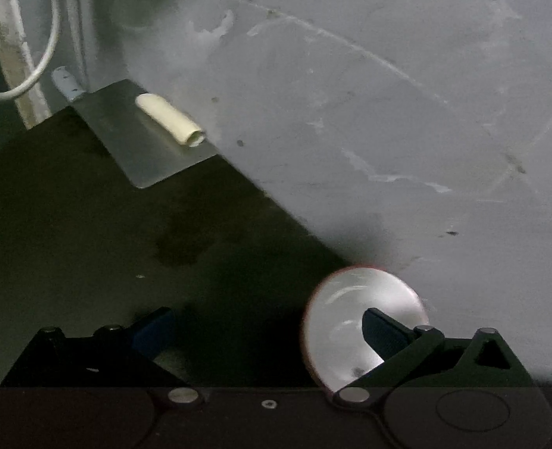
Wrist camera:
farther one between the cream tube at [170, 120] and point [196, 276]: cream tube at [170, 120]
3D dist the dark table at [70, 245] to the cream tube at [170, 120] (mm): 143
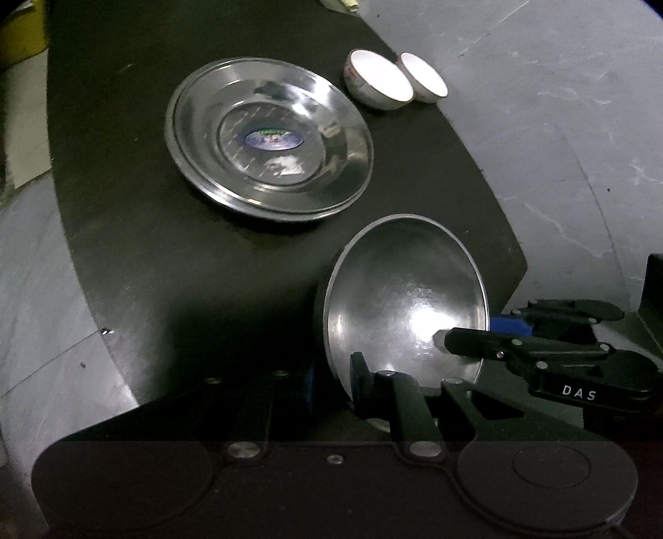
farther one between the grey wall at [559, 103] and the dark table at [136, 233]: grey wall
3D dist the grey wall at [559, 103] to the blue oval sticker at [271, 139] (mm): 364
